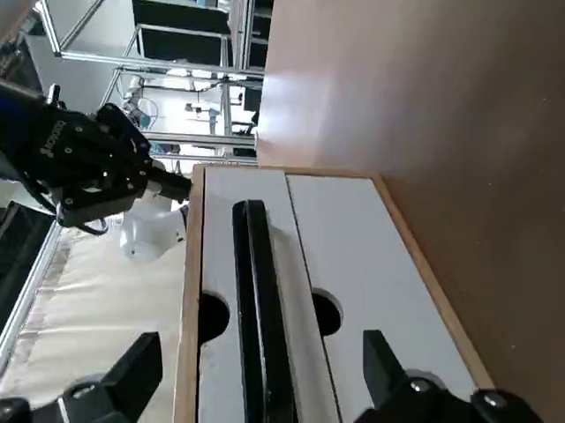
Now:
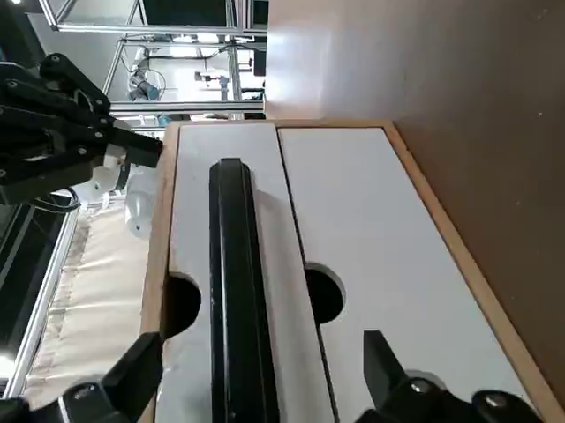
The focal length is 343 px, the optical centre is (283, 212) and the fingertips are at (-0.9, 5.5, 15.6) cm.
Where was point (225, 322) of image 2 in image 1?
[259, 329]
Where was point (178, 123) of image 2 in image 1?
[202, 165]
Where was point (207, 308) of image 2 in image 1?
[236, 320]
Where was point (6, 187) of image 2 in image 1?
[69, 211]
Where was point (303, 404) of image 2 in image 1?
[313, 398]
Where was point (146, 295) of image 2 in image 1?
[186, 307]
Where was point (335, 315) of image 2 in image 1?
[334, 331]
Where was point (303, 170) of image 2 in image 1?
[308, 211]
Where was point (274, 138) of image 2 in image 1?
[284, 183]
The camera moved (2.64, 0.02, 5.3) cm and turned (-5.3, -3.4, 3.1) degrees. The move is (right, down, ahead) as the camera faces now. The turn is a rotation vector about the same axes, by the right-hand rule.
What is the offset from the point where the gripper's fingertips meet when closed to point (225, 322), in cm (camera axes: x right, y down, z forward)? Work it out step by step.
Match in image 1: (259, 329)
Lens distortion: small
Corrected for the turn = (259, 329) rotated by (5.3, 3.4, -3.1) degrees = (285, 295)
Parallax in x = 285 - 225 = 60 px
Pixels from centre = 285 - 283 = 2 px
Depth = (focal length * move right - pixels from centre * move ahead) / parallax = (343 * 2.64 - 2 * 5.3) / 60 = (905.52 - 10.6) / 60 = 894.92 / 60 = 14.9 cm
Right of the camera = (x - centre x) * depth / focal length = (225 - 283) * 14.9 / 343 = -2.5 cm
Down from the camera = (y - centre y) * depth / focal length = (322 - 212) * 14.9 / 343 = 4.8 cm
From the fingertips = (right, down, depth) - fingertips = (-2.5, 4.8, 14.9) - (-0.9, 5.5, 15.6) = (-1.6, -0.7, -0.7) cm
Between the fingers? yes
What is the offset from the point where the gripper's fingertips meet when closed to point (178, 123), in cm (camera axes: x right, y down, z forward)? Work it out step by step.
Match in image 1: (202, 165)
Lens distortion: small
Corrected for the turn = (202, 165) rotated by (5.3, 3.4, -3.1) degrees = (219, 137)
Parallax in x = 219 - 178 = 41 px
Pixels from centre = 219 - 283 = -64 px
Depth = (focal length * move right - pixels from centre * move ahead) / parallax = (343 * 2.64 - (-64) * 5.3) / 41 = (905.52 - (-339.2)) / 41 = 1244.72 / 41 = 30.4 cm
Right of the camera = (x - centre x) * depth / focal length = (178 - 283) * 30.4 / 343 = -9.3 cm
Down from the camera = (y - centre y) * depth / focal length = (123 - 212) * 30.4 / 343 = -7.9 cm
From the fingertips = (right, down, depth) - fingertips = (-9.3, -7.9, 30.4) - (-0.9, 5.5, 15.6) = (-8.4, -13.4, 14.8) cm
Between the fingers? no
